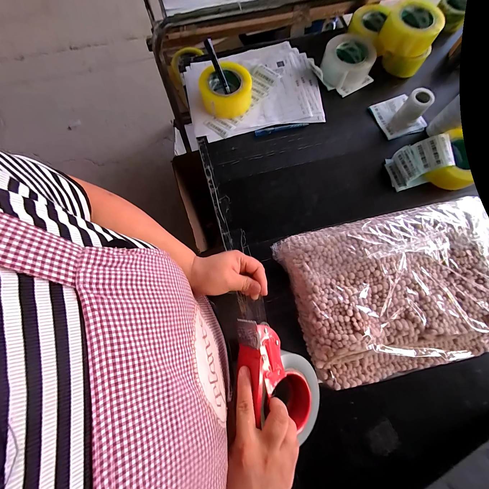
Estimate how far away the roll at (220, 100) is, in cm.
55.8
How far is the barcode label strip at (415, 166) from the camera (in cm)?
51.2
